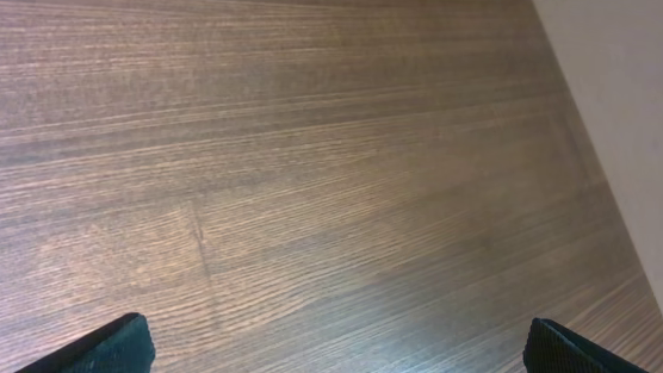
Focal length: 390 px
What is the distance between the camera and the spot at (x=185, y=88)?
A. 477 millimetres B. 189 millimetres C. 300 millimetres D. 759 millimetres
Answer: C.
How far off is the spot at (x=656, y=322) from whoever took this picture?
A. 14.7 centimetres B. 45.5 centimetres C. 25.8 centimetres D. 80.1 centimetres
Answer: B.
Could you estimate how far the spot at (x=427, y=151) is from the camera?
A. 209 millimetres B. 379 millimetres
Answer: B.
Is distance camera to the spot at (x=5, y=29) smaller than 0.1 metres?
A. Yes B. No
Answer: B.
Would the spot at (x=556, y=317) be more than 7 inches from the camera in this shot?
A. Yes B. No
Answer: A.
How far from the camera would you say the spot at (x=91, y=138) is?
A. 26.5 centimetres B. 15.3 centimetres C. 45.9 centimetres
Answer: A.
